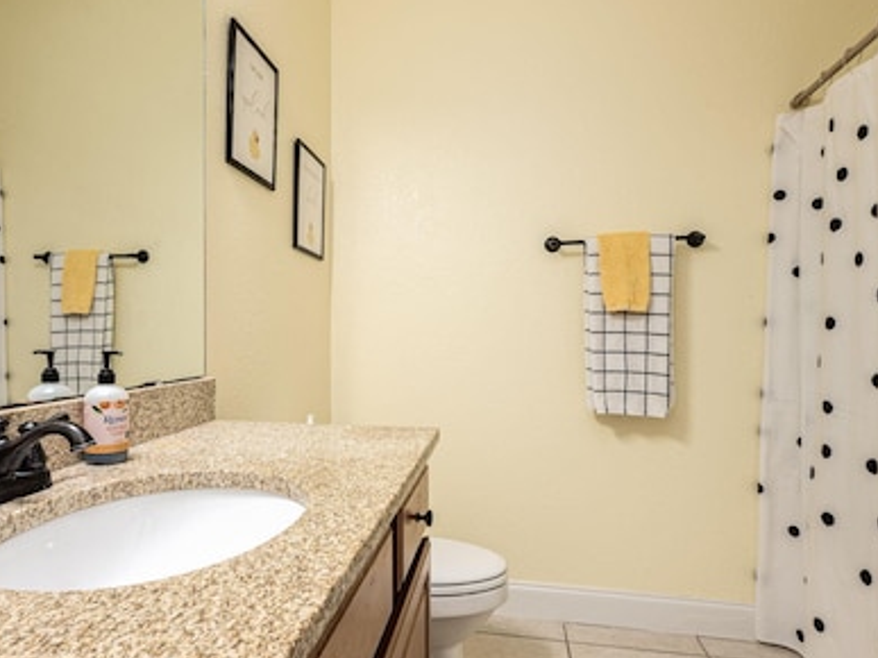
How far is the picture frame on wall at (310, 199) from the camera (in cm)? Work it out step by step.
Endpoints: (310, 147), (308, 256)
Real size ≈ 36.2 cm
Size in the image = sqrt((310 - 308)^2 + (256 - 147)^2) = 109 px
Focal length ≈ 560 px
Distance from the camera = focal length * real size / size in the image = 560 * 36.2 / 109 = 186.0 cm
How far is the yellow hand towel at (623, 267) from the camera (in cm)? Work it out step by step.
Endpoints: (623, 232), (624, 313)
Real size ≈ 25.8 cm
Size in the image = sqrt((624 - 623)^2 + (313 - 232)^2) = 81 px
Distance from the camera = focal length * real size / size in the image = 560 * 25.8 / 81 = 178.4 cm
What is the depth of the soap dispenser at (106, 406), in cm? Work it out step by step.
Endpoints: (106, 349), (106, 464)
Real size ≈ 17.7 cm
Size in the image = 464 - 349 = 115 px
Distance from the camera = focal length * real size / size in the image = 560 * 17.7 / 115 = 86.2 cm
